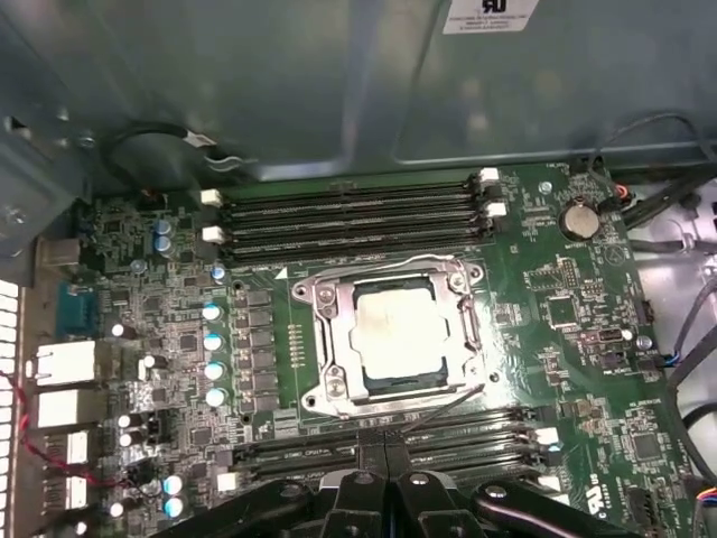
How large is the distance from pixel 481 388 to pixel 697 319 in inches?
5.78

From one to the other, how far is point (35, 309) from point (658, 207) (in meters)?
0.338

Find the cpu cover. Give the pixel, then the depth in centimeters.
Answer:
[325, 335], 22.3 centimeters

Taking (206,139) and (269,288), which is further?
(269,288)

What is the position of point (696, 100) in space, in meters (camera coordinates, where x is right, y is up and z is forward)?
(0.171, 0.087, 0.221)

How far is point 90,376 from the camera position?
186 millimetres

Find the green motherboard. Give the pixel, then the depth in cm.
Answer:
(583, 335), 23.9 cm

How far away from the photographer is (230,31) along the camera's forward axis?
0.480ft

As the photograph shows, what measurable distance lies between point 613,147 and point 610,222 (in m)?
0.045

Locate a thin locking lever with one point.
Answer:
[443,406]

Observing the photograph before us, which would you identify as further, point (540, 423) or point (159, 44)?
point (540, 423)

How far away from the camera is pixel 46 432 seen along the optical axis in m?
0.187

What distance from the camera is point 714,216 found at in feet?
0.887

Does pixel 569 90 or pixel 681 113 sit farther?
pixel 681 113

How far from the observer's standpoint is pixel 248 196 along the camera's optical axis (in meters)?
0.242

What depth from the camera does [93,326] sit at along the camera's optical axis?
216 mm

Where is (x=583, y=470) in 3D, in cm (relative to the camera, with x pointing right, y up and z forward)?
(11.4, -9.9, 22.1)

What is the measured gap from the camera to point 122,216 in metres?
0.234

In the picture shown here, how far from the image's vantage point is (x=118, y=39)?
0.472 feet

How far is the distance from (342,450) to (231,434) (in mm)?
54
